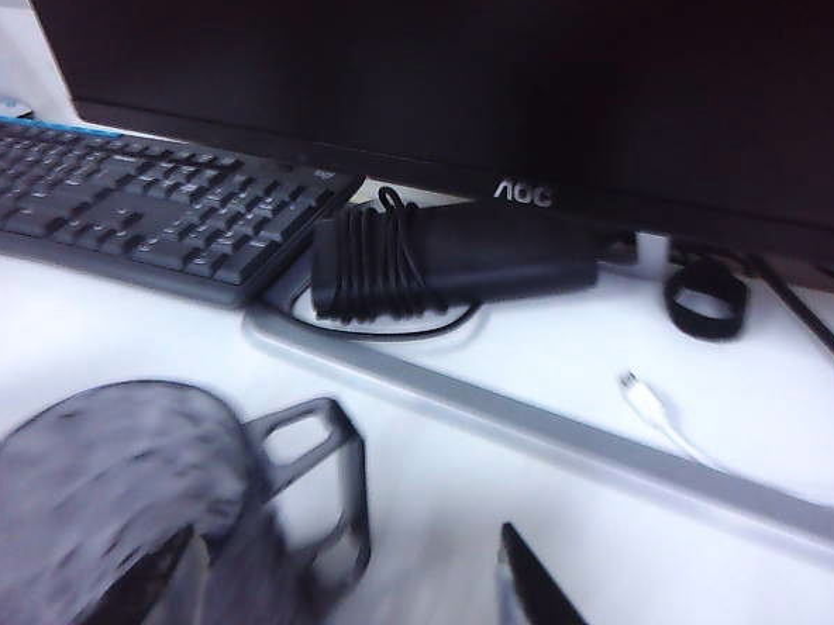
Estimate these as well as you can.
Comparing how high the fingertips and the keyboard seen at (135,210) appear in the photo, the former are lower.
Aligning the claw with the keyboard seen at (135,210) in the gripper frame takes 17.0 centimeters left and 8.9 centimeters down.
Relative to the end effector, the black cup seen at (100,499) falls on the left.
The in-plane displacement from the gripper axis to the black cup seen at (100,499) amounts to 6.6 centimeters left and 4.2 centimeters down.
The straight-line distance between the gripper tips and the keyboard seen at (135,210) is 35.8 centimeters.
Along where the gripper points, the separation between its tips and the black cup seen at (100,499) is 4.0 centimeters.
